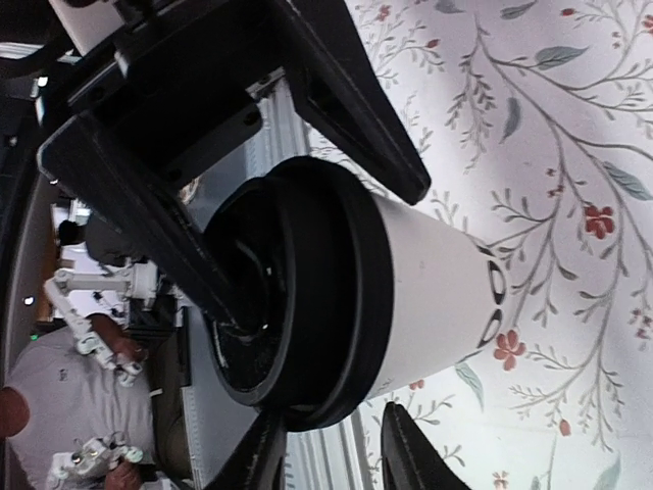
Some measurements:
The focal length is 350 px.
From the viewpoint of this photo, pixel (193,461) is 56.9cm away.
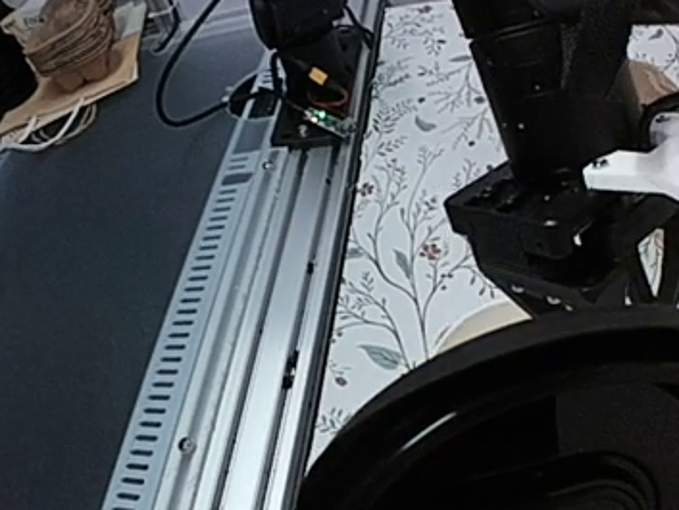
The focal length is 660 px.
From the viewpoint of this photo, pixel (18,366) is 51.2cm away.
